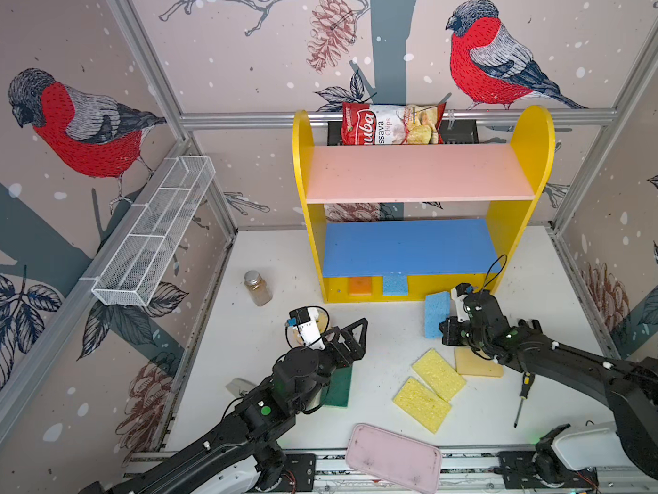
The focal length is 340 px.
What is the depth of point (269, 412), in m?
0.56
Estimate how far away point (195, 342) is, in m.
1.01
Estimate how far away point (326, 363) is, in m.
0.65
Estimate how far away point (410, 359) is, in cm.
91.3
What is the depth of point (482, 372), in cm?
87.9
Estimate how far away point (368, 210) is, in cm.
123.6
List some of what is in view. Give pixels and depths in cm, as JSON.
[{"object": "orange rectangular sponge", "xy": [359, 286], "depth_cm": 104.5}, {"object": "black yellow screwdriver", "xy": [527, 380], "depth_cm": 85.8}, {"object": "pink plastic tray", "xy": [370, 450], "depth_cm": 75.2}, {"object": "yellow sponge", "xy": [434, 368], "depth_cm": 88.8}, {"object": "glass spice jar silver lid", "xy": [260, 292], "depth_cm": 98.3}, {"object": "yellow sponge", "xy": [426, 407], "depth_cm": 82.7}]
